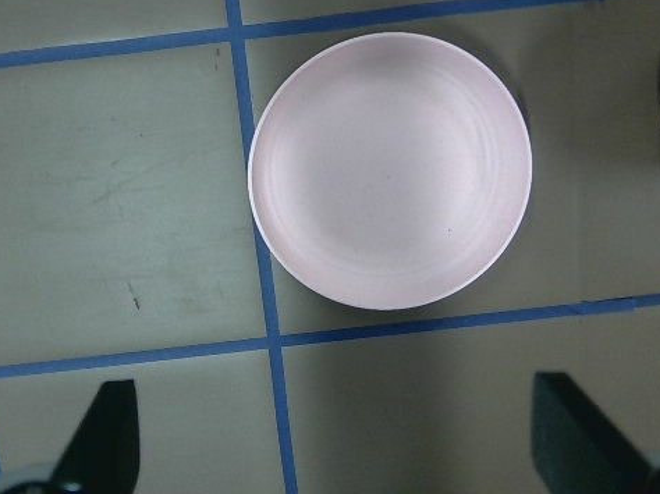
Width across the bowl at <391, 160>, please. A rough figure will do.
Answer:
0.20m.
Distance of the bowl at <391, 160> from the lens? A rough figure will do.
Answer:
0.47m.
